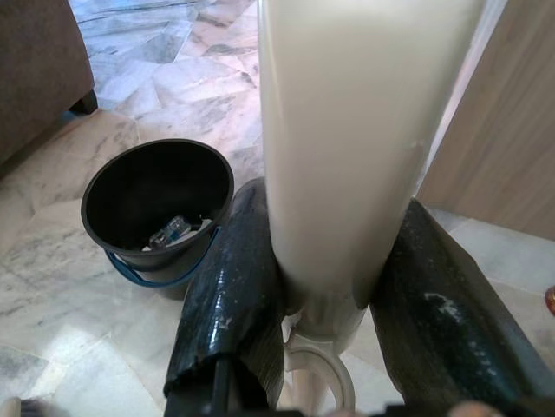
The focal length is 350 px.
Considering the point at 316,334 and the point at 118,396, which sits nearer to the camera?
the point at 316,334

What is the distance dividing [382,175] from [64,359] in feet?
2.94

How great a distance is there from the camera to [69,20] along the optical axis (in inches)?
40.32

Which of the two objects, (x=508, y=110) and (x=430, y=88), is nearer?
(x=430, y=88)

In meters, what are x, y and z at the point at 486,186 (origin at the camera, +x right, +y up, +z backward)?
(0.511, 0.044, -0.854)

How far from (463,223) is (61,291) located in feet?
3.42

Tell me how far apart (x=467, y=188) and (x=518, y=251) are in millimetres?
206

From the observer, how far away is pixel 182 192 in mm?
869

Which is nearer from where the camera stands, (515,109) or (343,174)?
(343,174)

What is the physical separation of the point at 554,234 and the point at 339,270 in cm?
107.9

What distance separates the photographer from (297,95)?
0.237 ft

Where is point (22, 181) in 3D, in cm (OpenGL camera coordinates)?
(-78.4, 7.2, -107.6)

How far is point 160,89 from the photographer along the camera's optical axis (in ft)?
4.46

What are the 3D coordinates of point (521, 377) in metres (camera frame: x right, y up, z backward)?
(0.044, -0.031, -0.063)

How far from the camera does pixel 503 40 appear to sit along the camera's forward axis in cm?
61.6

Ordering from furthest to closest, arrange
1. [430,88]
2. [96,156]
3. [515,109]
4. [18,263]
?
1. [96,156]
2. [18,263]
3. [515,109]
4. [430,88]

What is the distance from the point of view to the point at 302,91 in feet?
0.23

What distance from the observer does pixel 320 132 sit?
2.94 inches

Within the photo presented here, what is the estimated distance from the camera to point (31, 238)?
0.94m

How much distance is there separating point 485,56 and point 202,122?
86.9 cm

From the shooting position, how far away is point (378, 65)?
2.58 inches

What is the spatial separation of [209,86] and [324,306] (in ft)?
4.60

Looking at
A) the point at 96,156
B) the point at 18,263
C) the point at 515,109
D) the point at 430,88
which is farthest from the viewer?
the point at 96,156
